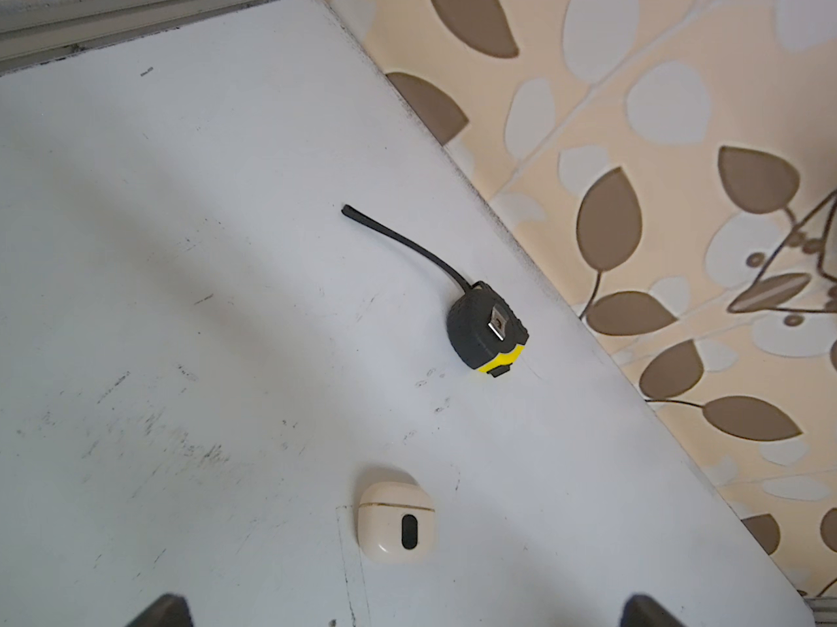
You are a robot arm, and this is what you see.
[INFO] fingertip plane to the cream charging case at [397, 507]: 142 millimetres.
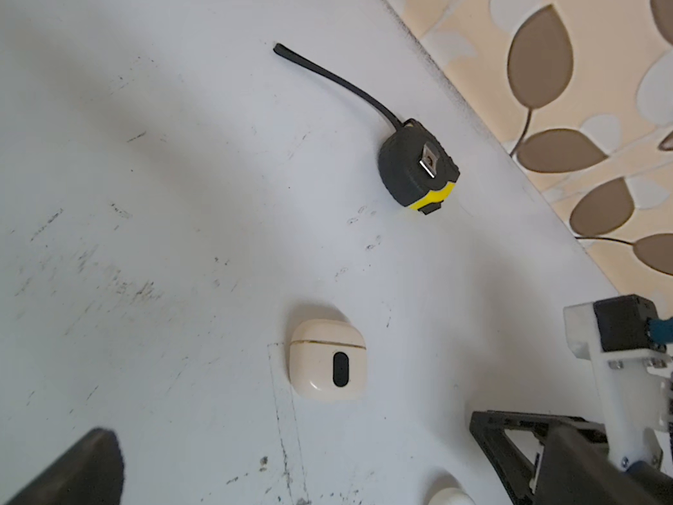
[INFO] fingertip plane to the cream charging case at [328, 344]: 137 millimetres.
